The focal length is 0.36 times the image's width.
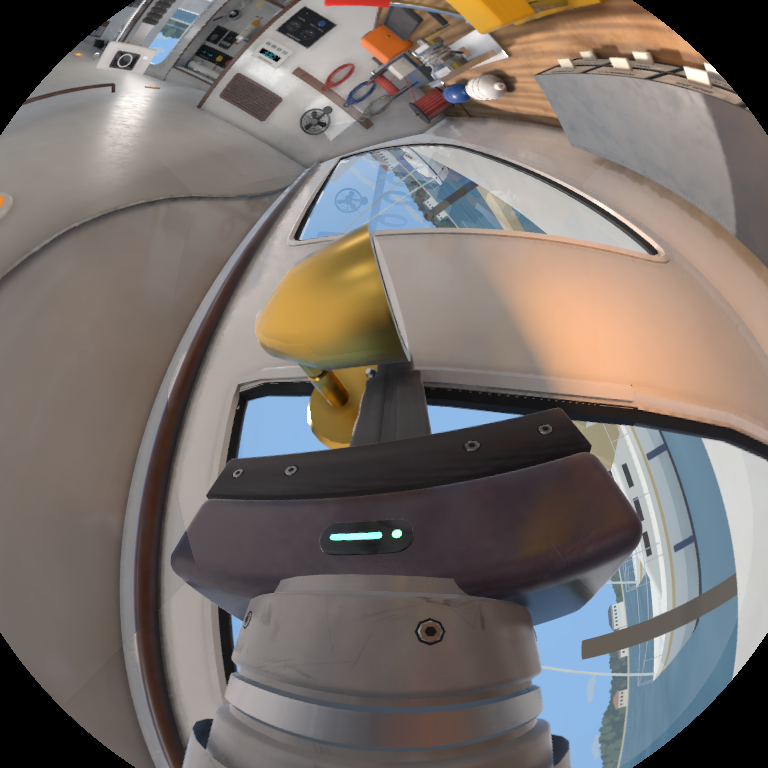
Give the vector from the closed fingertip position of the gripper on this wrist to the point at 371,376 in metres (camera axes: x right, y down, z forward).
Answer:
(-0.018, 0.006, -0.007)

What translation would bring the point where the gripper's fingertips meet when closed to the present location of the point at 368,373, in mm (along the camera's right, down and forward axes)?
(-20, 4, -8)

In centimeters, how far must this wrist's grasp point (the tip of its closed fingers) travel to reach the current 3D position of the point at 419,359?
3.9

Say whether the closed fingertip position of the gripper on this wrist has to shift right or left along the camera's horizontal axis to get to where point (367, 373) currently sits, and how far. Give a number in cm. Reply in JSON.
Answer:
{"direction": "left", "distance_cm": 2.0}

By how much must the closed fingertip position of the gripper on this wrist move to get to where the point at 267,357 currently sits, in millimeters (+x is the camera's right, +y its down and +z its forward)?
(-136, -18, 95)

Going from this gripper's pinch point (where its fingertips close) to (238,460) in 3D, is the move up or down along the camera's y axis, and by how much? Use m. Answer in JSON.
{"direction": "down", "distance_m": 0.037}

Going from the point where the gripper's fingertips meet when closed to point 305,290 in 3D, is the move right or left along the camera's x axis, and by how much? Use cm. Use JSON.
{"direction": "left", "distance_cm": 4.2}

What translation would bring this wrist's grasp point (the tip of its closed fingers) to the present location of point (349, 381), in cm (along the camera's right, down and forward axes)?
(-3.6, 0.9, 2.2)

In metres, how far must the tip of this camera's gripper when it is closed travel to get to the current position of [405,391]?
0.062

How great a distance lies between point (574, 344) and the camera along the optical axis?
0.596ft

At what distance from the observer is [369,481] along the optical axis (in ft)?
0.210

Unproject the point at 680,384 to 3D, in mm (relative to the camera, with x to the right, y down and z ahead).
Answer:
(238, 0, 128)

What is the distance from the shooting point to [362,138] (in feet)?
4.120

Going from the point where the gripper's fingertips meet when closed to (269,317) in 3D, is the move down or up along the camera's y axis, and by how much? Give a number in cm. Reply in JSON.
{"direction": "up", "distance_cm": 2.1}

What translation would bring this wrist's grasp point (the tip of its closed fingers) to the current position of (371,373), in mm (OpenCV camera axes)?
(-18, 4, -8)

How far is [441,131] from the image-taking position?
1037 mm

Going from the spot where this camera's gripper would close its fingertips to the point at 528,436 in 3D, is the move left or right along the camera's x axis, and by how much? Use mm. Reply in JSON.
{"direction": "right", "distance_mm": 27}
